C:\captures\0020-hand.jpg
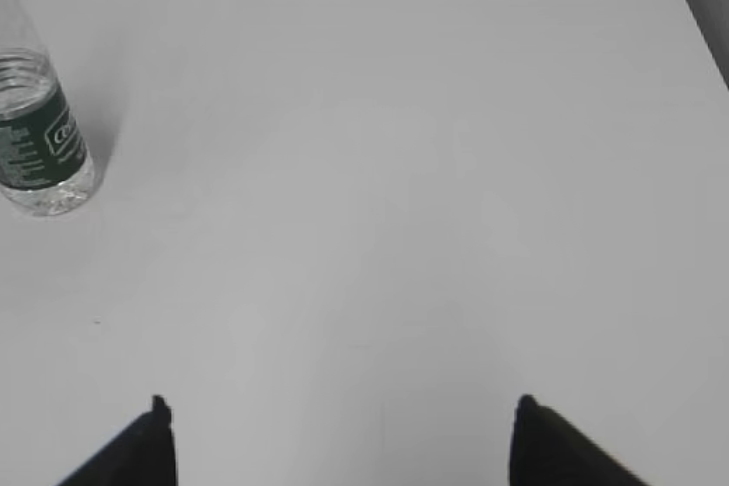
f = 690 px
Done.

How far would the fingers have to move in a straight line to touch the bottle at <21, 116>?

345mm

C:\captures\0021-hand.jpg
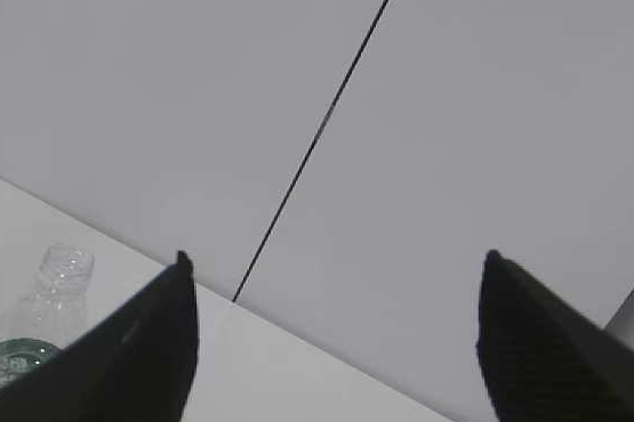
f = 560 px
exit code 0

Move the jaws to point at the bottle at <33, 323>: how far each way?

190mm to the left; 158mm down

